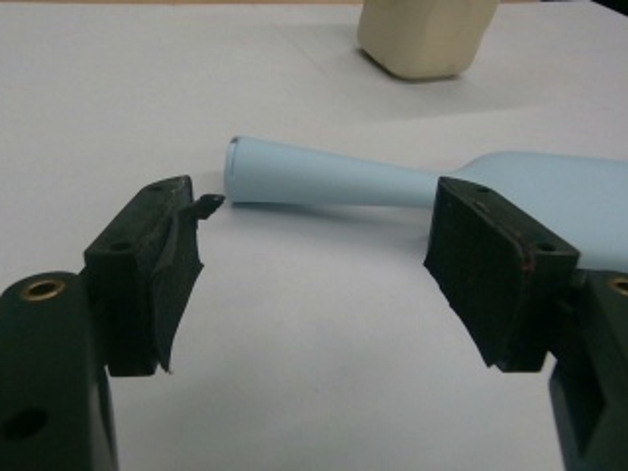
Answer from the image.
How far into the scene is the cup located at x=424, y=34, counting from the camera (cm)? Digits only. 31.2
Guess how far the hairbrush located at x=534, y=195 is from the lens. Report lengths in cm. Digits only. 19.3
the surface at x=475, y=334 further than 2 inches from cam Yes.
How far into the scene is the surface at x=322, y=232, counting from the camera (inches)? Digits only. 8.0
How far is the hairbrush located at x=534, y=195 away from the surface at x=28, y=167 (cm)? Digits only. 23.8
